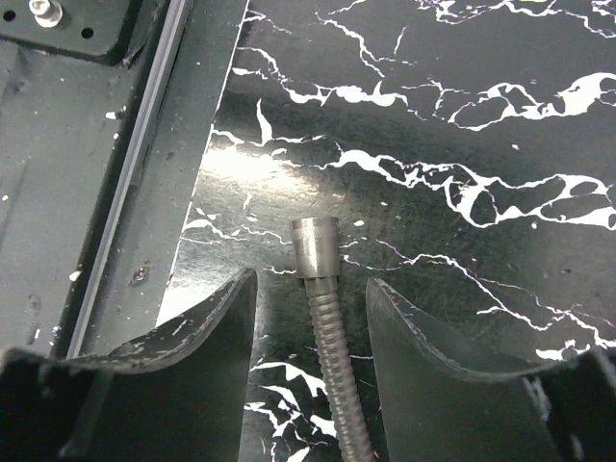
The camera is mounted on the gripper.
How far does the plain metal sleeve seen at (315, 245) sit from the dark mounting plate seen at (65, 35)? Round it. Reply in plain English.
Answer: I'd say 6 inches.
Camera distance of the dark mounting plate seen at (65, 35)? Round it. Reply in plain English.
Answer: About 7 inches.
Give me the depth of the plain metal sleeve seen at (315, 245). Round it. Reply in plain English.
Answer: 7 inches.
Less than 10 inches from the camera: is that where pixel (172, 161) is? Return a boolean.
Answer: true
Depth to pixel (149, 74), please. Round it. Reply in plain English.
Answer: Roughly 8 inches from the viewpoint.
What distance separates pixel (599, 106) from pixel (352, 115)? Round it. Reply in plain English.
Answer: I get 5 inches.
